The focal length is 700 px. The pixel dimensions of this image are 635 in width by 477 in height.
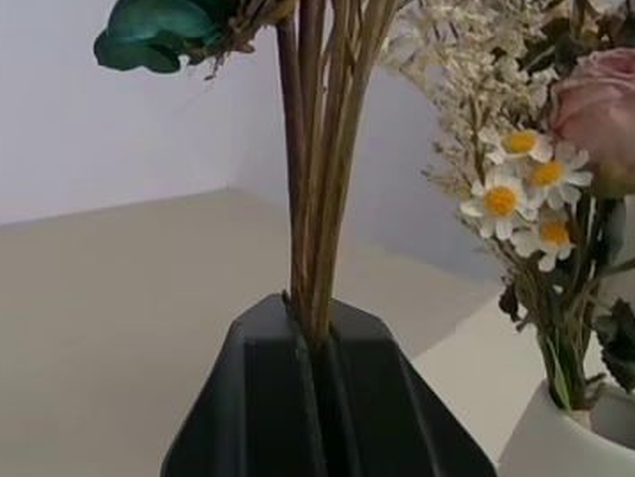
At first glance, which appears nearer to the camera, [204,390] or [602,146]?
[204,390]

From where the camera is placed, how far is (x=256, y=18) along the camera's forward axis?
0.089 metres

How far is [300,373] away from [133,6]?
2.09 inches

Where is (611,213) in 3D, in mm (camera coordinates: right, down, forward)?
(83, -7, 210)

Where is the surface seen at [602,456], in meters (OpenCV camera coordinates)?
(0.096, 0.075, 0.248)

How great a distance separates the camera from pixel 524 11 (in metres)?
0.210

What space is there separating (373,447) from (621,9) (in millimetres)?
184

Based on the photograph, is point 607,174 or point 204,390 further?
point 607,174

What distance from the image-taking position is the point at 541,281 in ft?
0.745

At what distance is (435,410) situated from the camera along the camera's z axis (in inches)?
2.86

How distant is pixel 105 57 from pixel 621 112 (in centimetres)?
14.9

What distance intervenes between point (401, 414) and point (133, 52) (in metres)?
0.058

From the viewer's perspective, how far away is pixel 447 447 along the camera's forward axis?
0.226ft

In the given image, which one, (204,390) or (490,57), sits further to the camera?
(490,57)

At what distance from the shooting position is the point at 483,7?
8.30 inches

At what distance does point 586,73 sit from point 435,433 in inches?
6.16

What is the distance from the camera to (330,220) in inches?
3.34

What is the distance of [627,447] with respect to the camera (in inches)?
10.60

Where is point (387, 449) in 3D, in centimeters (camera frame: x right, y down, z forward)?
(0.7, 2.0, 6.7)

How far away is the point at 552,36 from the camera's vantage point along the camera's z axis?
213 mm
